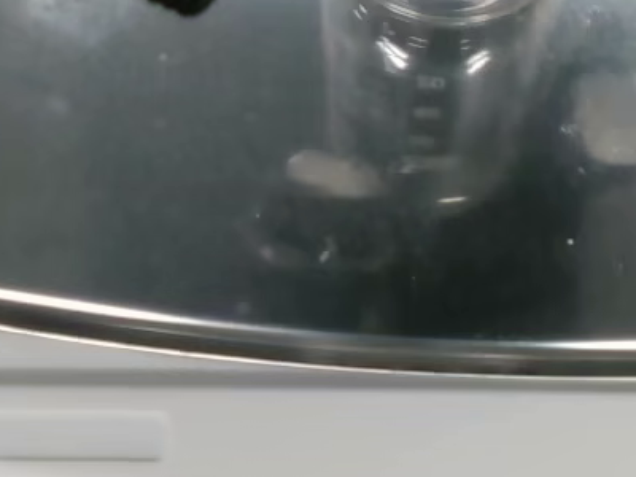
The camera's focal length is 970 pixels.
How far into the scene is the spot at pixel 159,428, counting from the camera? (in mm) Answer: Approximately 174 millimeters.
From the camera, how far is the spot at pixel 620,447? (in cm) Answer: Maybe 17.0 centimeters.
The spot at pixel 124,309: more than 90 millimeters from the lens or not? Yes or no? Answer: yes
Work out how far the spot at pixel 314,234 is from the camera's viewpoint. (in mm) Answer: The spot at pixel 314,234 sits about 167 millimeters away.
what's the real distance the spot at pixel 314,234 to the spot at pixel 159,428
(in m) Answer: Somewhere around 0.045 meters.
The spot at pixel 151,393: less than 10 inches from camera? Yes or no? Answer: yes
